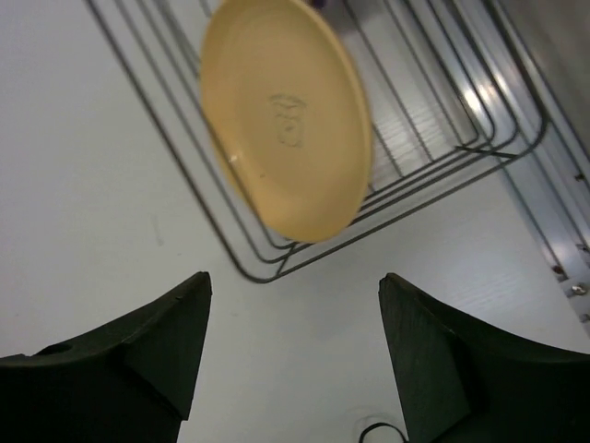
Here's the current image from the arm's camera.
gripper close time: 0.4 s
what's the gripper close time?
0.4 s
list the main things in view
yellow plate, wire rack, black gripper fingers, pale surface
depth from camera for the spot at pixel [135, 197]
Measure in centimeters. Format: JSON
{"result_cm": 43.2}
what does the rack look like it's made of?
It looks like thin metal wire.
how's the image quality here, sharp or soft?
dim and a bit blurry
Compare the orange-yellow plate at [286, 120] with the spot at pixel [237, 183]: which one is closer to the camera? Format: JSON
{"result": "orange-yellow plate at [286, 120]"}
